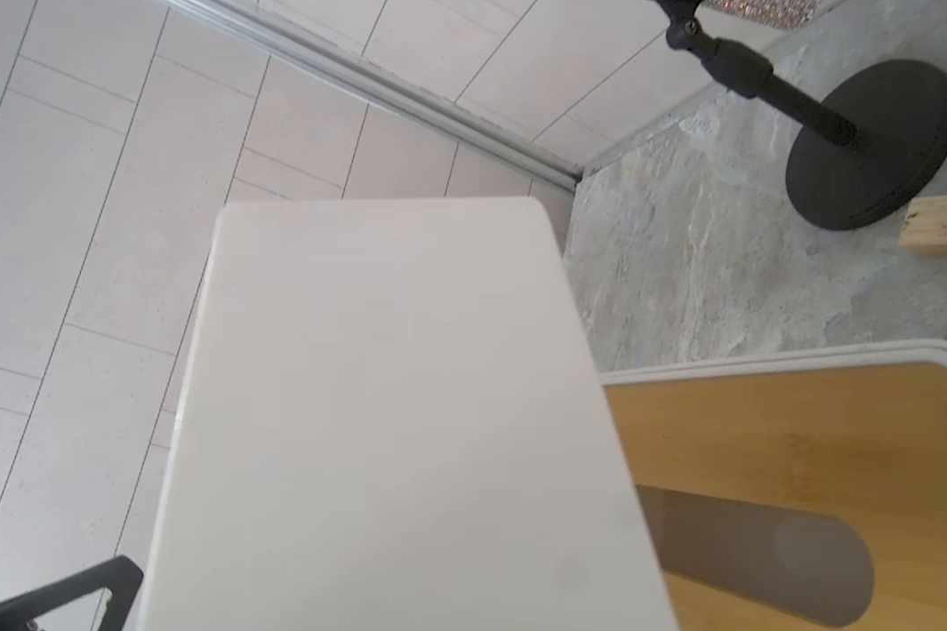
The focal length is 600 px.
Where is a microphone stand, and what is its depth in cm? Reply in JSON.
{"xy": [867, 155], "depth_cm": 42.4}
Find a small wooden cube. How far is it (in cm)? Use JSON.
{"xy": [938, 218], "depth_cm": 36.7}
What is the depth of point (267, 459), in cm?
7.4
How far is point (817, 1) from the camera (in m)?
0.40
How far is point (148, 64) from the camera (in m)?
0.71
